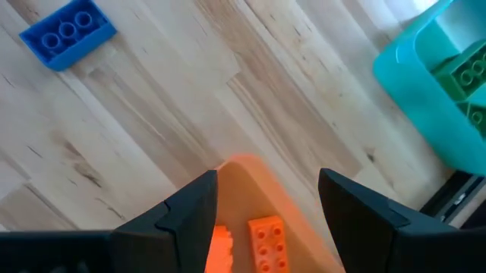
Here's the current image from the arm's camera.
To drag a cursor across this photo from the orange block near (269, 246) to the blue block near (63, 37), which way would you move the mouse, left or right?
Left
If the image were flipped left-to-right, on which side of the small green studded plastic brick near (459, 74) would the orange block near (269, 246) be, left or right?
Right
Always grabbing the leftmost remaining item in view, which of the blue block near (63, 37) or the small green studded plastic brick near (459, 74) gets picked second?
The small green studded plastic brick
